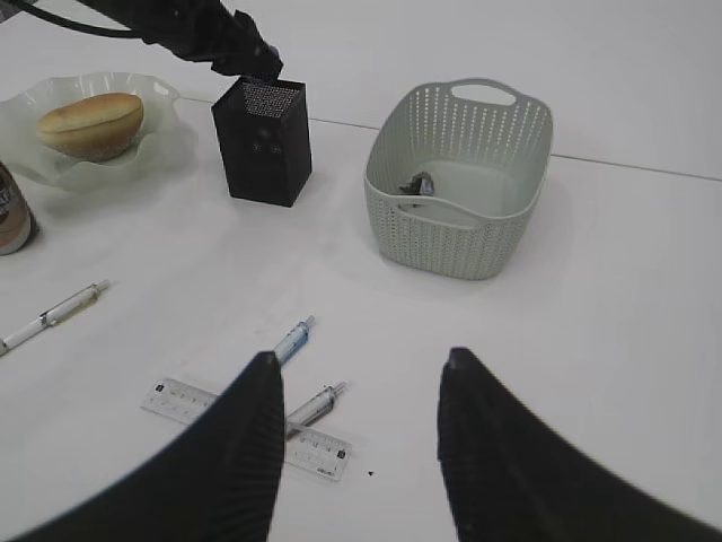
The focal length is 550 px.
**Determine whether the ruler seen at (322,454) is within 700 mm of the end-effector fingertips.**
Yes.

